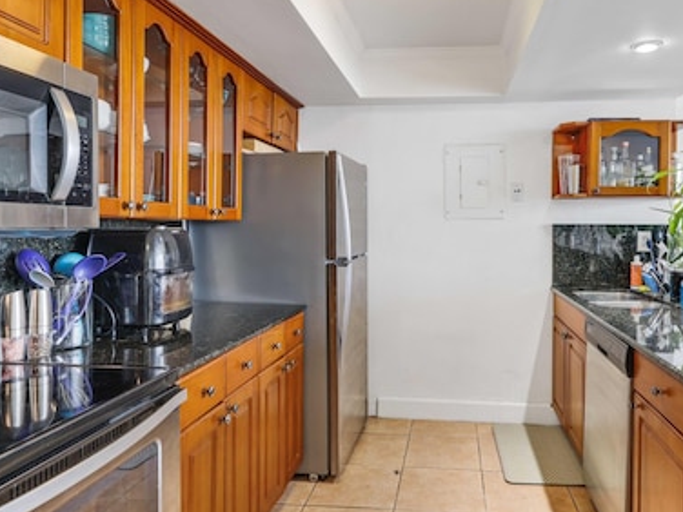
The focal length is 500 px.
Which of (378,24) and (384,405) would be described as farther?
(384,405)

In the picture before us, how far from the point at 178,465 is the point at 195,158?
1.24 meters

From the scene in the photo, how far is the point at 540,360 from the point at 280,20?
2.55 metres

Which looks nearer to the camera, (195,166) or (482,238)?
(195,166)

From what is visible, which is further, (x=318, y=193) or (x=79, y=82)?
(x=318, y=193)

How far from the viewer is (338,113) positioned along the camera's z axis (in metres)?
3.39

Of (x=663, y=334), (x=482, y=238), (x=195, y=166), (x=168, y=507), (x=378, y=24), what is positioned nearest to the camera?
(x=168, y=507)

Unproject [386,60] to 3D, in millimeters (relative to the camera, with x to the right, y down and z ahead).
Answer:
(292, -1239, 3091)

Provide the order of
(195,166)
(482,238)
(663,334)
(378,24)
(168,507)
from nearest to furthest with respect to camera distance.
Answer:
(168,507) < (663,334) < (195,166) < (378,24) < (482,238)

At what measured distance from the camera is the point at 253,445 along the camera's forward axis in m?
2.03

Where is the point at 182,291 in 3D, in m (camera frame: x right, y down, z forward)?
(-0.57, 0.12, 1.94)

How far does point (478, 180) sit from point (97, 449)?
269cm

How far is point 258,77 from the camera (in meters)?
2.75

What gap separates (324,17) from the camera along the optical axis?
7.35 ft

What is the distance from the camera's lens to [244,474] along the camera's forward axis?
1964 millimetres

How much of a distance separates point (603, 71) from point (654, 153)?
0.80m

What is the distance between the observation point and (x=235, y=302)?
2577mm

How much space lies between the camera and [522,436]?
3.04m

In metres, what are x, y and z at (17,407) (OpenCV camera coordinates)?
(-0.64, 0.30, 1.13)

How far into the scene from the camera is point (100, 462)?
111 cm

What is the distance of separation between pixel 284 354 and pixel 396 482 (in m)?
0.91

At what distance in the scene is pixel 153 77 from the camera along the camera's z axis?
1908 millimetres

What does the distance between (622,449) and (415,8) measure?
7.21 feet
